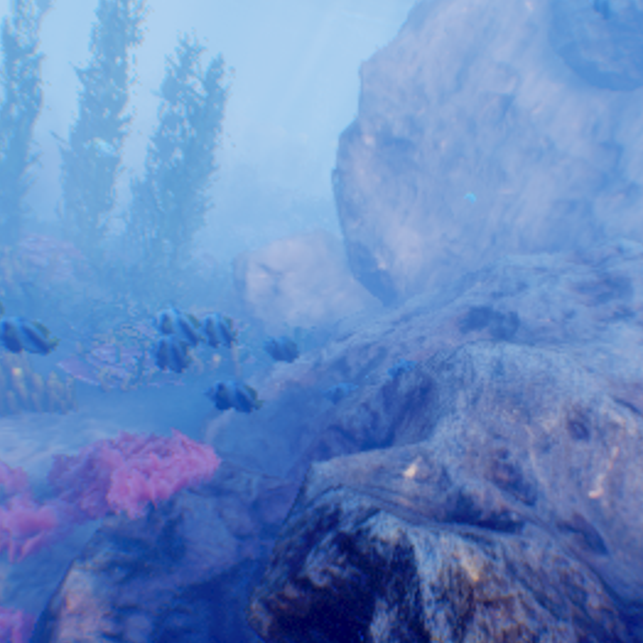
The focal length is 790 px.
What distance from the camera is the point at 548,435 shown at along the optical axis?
7124 millimetres

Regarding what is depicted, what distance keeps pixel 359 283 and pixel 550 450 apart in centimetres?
1080

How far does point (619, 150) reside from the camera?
16048 millimetres

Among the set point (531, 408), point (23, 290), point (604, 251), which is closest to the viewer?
point (531, 408)

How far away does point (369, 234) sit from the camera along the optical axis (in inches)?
680

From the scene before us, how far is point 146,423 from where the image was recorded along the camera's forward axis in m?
12.5

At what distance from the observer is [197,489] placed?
8447 mm

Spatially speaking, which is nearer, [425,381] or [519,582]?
[519,582]

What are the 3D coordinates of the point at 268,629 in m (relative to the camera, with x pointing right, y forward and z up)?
(-0.29, 4.77, -1.87)

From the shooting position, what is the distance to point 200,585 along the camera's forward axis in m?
7.69

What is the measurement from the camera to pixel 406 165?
57.6 feet

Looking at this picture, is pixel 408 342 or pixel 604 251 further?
pixel 604 251

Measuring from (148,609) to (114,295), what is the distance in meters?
11.7

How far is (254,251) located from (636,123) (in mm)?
8775

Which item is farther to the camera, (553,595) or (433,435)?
(433,435)

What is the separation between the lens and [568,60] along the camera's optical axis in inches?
654

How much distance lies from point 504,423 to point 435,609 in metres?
3.39

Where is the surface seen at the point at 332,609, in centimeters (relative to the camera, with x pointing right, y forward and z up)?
(9, 455, -169)

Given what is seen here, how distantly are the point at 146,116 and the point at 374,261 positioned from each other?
36.1 metres

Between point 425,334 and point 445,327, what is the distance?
0.32 m

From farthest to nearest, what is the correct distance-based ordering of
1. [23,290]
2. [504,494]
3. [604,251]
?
[23,290] → [604,251] → [504,494]

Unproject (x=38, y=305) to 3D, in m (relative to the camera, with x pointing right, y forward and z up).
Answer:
(-5.15, 15.66, 0.26)

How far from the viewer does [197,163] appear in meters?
19.7
